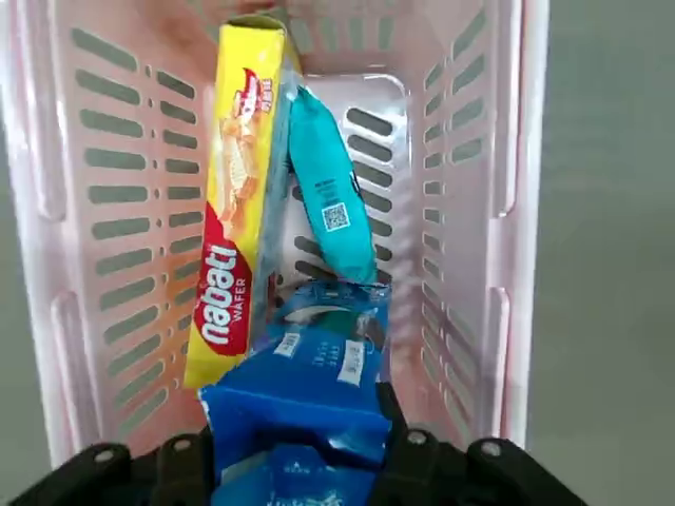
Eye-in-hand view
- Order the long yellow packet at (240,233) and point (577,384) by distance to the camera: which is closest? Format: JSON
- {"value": "long yellow packet at (240,233)"}
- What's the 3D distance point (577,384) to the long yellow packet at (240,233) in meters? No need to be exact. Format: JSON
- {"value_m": 0.28}
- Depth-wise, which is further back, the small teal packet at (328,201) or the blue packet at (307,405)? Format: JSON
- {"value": "small teal packet"}
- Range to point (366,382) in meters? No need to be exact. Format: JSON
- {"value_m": 0.14}
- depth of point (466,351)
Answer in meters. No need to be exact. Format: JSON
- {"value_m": 0.19}
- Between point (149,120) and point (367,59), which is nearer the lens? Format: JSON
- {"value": "point (149,120)"}
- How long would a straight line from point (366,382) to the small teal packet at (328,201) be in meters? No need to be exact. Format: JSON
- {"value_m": 0.14}
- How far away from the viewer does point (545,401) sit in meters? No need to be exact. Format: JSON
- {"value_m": 0.32}
